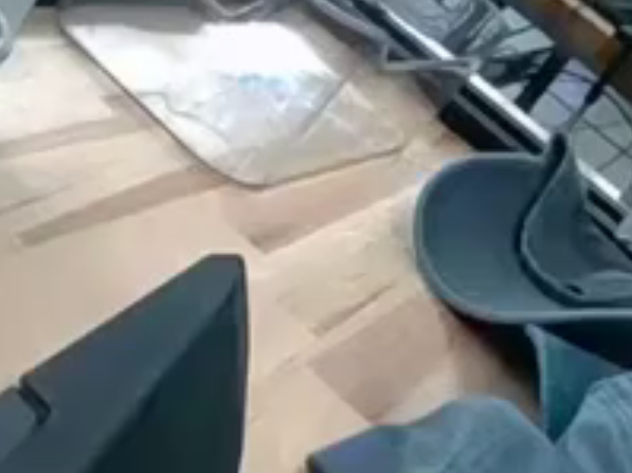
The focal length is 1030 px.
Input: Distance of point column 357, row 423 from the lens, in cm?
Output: Around 41.4 centimetres
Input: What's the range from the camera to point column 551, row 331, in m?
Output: Around 0.525 metres
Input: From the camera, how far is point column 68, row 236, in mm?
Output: Around 408 millimetres
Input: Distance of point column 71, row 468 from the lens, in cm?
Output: Around 6.7 centimetres
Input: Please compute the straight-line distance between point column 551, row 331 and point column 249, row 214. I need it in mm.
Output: Around 165 millimetres
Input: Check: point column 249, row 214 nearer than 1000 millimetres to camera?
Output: Yes
